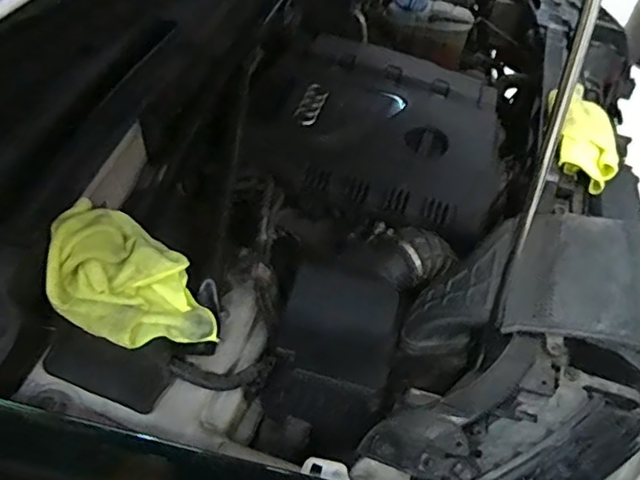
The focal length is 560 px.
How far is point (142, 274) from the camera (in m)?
0.675
